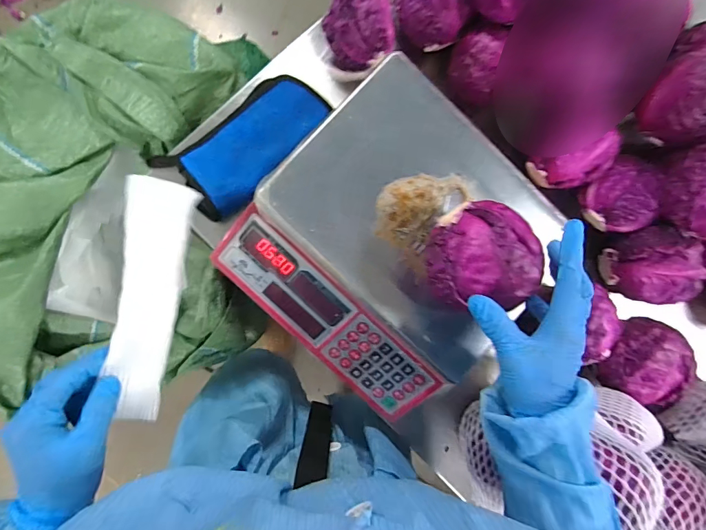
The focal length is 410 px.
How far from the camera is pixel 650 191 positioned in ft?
1.593

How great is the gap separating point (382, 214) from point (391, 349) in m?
0.155

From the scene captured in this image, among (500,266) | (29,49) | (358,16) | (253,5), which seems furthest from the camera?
(253,5)

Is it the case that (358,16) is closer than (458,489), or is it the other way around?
(358,16)

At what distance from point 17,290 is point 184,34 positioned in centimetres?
41.1

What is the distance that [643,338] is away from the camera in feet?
1.596

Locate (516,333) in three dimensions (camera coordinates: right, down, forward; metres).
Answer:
(0.132, 0.055, 0.329)

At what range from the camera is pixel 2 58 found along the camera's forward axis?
1.857 feet

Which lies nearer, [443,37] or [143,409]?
[143,409]

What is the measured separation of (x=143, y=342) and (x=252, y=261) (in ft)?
0.477

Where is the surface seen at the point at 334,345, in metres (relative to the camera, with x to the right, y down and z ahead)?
(-0.022, 0.095, 0.486)

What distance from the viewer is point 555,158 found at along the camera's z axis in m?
0.490

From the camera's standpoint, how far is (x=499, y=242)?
34.8cm

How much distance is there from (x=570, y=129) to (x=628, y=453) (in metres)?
0.354

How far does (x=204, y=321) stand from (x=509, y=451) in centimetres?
41.1

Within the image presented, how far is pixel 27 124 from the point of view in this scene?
61.3 cm

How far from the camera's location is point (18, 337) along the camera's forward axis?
53.3 centimetres

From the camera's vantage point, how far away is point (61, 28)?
1.867 feet

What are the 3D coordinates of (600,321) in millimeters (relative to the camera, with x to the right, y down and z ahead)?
(283, 64, 467)

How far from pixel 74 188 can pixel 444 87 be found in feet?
1.804

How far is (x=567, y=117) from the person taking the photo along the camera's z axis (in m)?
0.467

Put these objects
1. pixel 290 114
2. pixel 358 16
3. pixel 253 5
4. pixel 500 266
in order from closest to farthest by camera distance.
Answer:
1. pixel 500 266
2. pixel 358 16
3. pixel 290 114
4. pixel 253 5

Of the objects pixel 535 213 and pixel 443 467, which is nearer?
pixel 535 213
